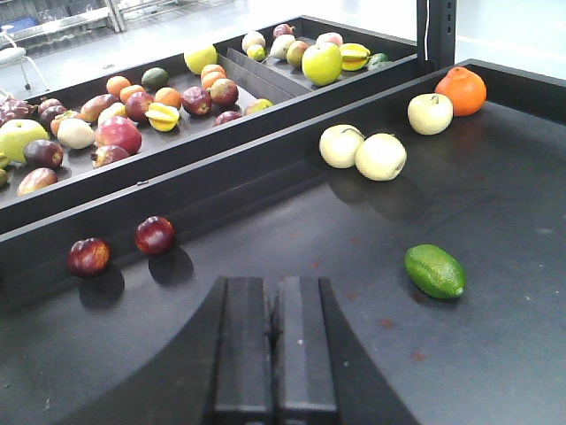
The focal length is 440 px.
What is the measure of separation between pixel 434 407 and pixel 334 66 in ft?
2.963

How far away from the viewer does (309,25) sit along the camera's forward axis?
157.5 cm

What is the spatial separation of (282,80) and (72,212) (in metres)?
0.670

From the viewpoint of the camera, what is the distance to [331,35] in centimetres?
133.1

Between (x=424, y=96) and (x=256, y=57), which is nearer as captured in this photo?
(x=424, y=96)

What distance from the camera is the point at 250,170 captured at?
860 mm

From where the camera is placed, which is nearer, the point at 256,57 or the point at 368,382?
the point at 368,382

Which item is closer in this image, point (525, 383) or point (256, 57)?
point (525, 383)

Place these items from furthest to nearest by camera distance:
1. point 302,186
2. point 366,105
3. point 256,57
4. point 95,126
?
point 256,57 → point 95,126 → point 366,105 → point 302,186

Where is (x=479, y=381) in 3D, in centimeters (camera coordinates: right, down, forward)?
(21.0, 19.2, 44.7)

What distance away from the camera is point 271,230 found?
725 mm

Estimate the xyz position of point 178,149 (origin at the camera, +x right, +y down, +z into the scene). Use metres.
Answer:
(-0.195, -0.090, 0.897)

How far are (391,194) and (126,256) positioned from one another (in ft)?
1.512

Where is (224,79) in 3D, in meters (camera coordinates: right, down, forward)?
(-0.133, -0.309, 1.190)

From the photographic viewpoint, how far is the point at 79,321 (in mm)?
635

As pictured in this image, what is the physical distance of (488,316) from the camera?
508 millimetres

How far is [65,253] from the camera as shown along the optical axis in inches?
30.59

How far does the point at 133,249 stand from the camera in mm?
754

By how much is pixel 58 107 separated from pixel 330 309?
4.417 ft

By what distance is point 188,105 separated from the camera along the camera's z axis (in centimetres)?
117.2

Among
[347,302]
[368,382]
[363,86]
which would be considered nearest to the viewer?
[368,382]

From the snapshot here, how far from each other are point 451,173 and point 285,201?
0.959 feet

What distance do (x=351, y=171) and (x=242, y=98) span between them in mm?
526
